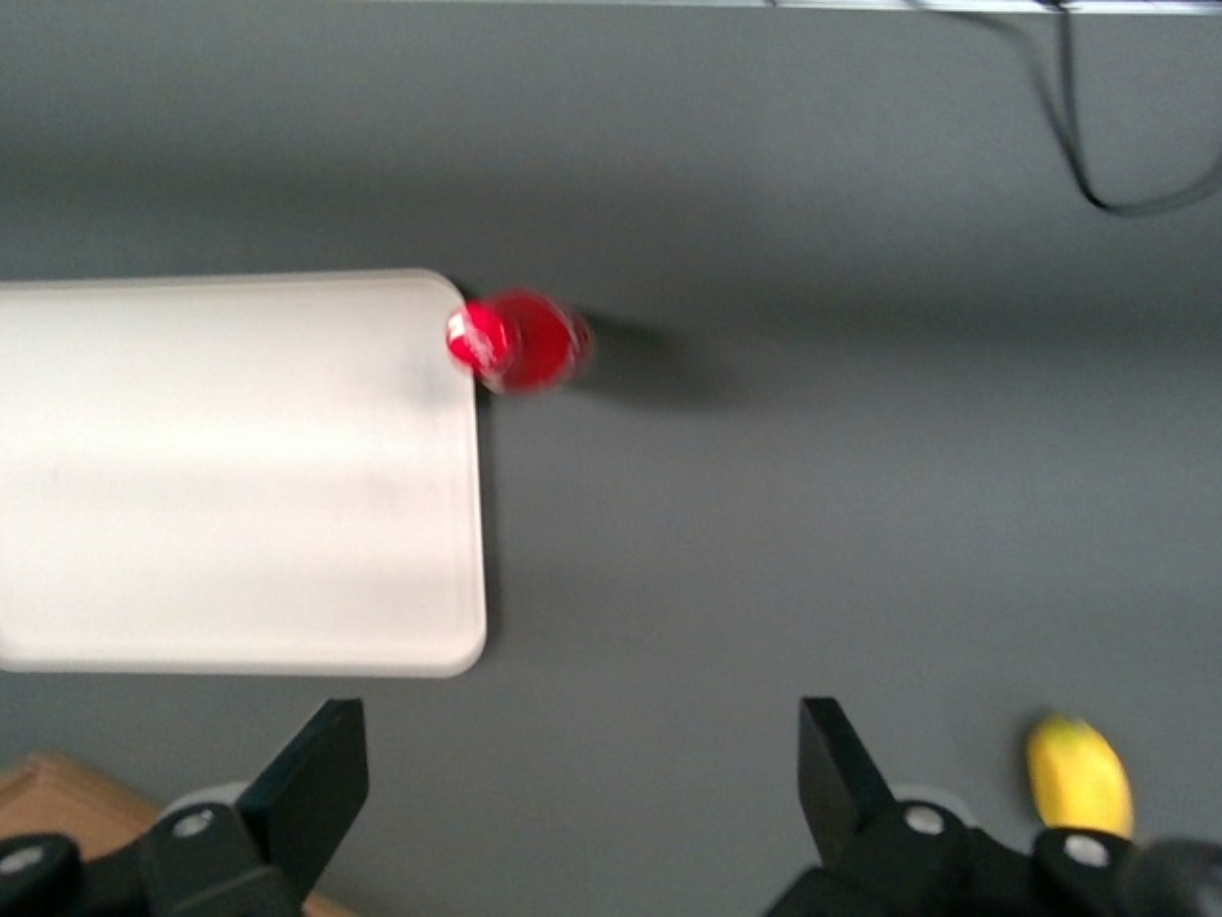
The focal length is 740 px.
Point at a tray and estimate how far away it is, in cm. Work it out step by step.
Position in the image: (231, 478)
Opposite edges: (242, 277), (242, 671)
Size in the image = 671 - 277 = 394 px
Physical size ~ 27.5 cm
Depth = focal length * physical size / size in the image = 740 * 27.5 / 394 = 51.6 cm
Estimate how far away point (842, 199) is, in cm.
46.0
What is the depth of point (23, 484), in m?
0.514
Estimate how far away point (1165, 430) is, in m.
0.467
